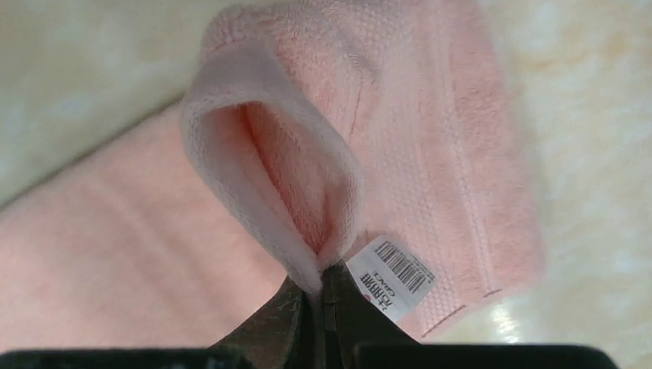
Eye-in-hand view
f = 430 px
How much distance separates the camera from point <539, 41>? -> approximately 22.4 cm
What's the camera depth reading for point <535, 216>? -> approximately 25.6 cm
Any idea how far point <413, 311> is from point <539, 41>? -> approximately 16.6 cm
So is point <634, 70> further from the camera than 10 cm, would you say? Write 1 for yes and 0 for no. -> 1
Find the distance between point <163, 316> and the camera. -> approximately 26.7 cm
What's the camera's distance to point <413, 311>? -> approximately 25.9 cm
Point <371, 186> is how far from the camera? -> approximately 23.4 cm
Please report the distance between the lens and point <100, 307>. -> approximately 26.3 cm
